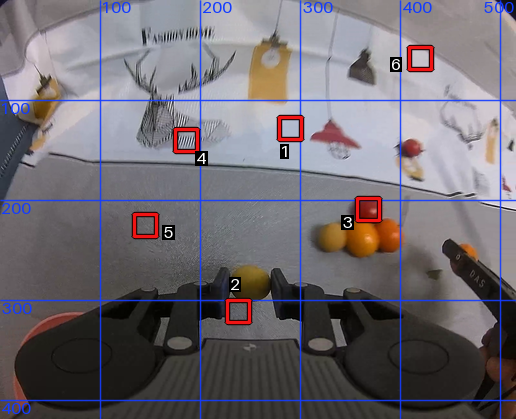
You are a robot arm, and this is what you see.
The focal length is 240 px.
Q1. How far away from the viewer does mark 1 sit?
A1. Somewhere near 31.5 centimetres.

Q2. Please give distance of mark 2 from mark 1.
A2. approx 24.4 centimetres

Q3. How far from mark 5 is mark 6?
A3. Approximately 54.7 centimetres.

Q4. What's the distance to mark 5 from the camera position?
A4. I'd say 22.6 centimetres.

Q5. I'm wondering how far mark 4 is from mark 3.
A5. About 23.2 centimetres, straight-line.

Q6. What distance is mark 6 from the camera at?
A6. It's 30.4 centimetres away.

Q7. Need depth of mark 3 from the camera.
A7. Approximately 24.5 centimetres.

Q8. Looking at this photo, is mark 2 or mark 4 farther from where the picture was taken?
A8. Mark 4 is farther.

